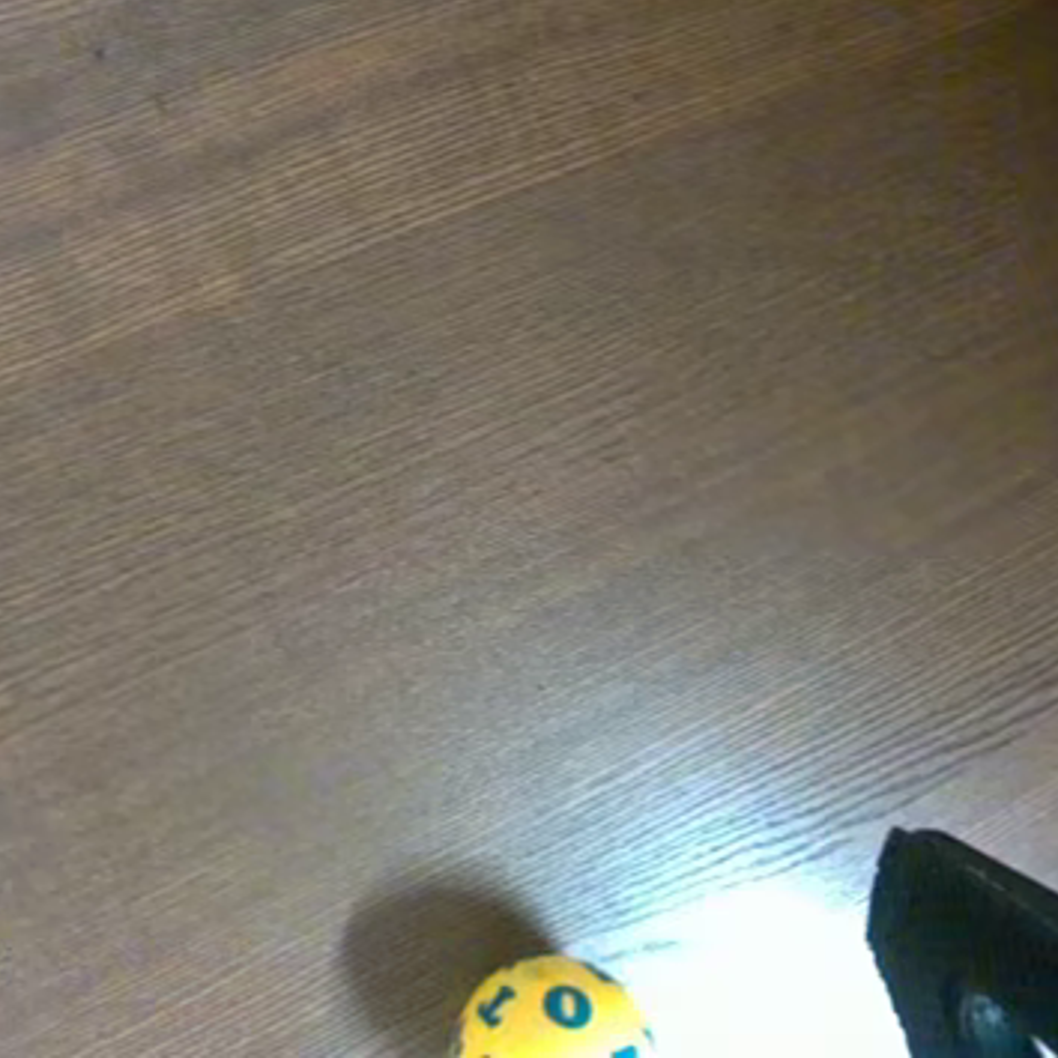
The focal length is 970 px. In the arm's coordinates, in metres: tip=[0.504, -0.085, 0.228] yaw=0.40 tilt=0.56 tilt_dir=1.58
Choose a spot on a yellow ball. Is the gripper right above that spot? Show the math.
Yellow ball: at (551, 1011)
Going straight down, the gripper lands at: (272, 679)
Gap right in the picture ≈ 0.085 m
Gap up in the picture ≈ -0.100 m
Picture right, in the arm's axes = (cos(yaw), sin(yaw)) = (cos(0.40), sin(0.40)) = (0.921, 0.389)
Picture up, in the arm's axes = (-sin(yaw), cos(yaw)) = (-0.389, 0.921)
Move = gap right × picture right + gap up × picture up = 0.085 × (0.921, 0.389) + (-0.100) × (-0.389, 0.921) = (0.117, -0.059) m
Target = tip + move = (0.504, -0.085) + (0.117, -0.059) = (0.621, -0.144) m
Length of the move = √(0.117² + (-0.059)²) = 0.131 m
Lined up (within 0.02 m)? 0.131 ≥ 0.02, so no
